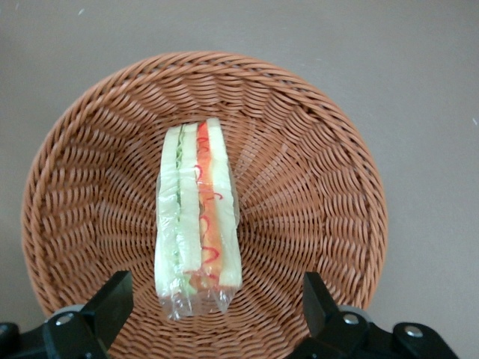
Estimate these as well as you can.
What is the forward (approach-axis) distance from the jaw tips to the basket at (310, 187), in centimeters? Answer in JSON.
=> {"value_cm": 11.4}
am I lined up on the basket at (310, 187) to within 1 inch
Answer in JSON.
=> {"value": false}
